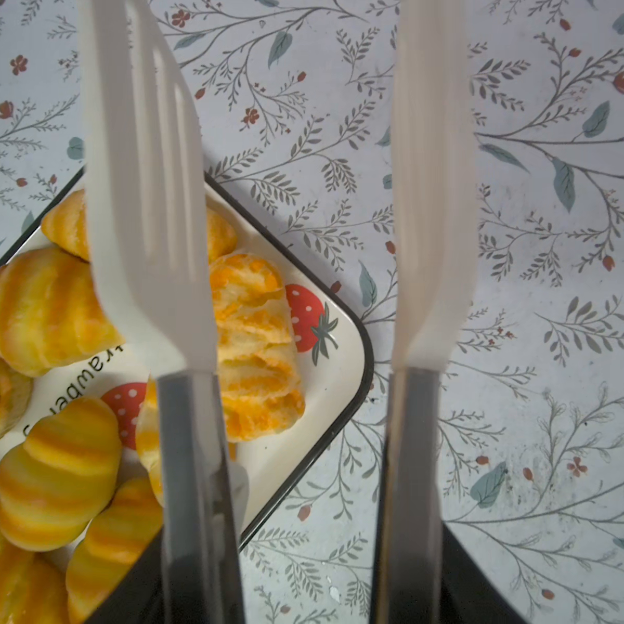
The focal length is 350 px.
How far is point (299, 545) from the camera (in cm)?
24.5
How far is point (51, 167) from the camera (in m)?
0.290
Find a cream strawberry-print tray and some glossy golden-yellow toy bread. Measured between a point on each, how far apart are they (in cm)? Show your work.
Cream strawberry-print tray: at (109, 375), depth ≈ 26.4 cm
Glossy golden-yellow toy bread: at (54, 477), depth ≈ 20.8 cm
Difference in the image plane ≈ 4.6 cm
Depth difference = 26.4 - 20.8 = 5.6 cm
Straight-line distance = √(difference in the image plane² + depth difference²) = √(4.6² + 5.6²) = 7.2 cm
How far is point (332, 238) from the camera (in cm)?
26.8
